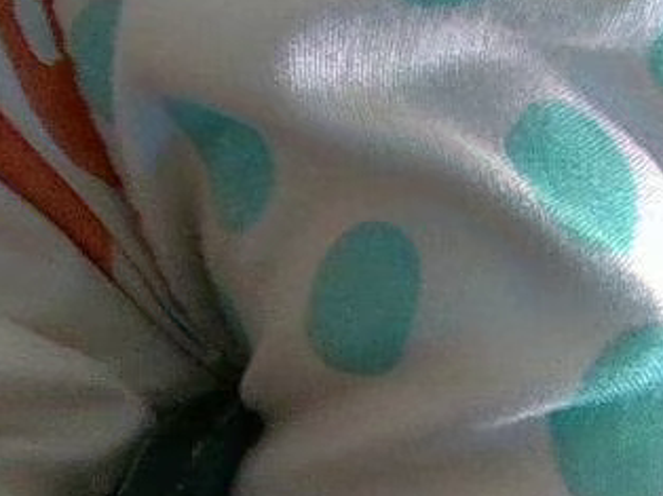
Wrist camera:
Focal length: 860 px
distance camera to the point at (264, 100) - 7.5 centimetres
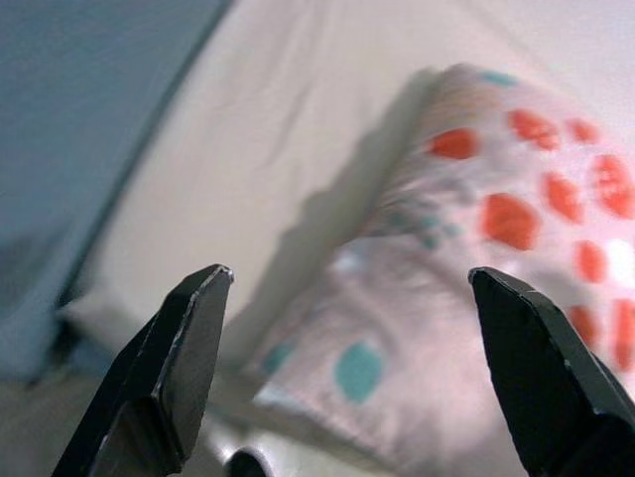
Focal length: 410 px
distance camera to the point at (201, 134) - 46.6 centimetres
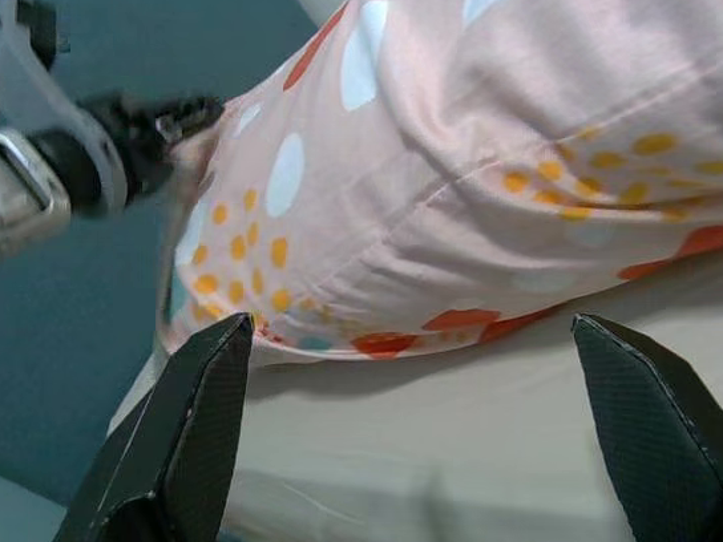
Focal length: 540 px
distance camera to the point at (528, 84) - 14.6 centimetres
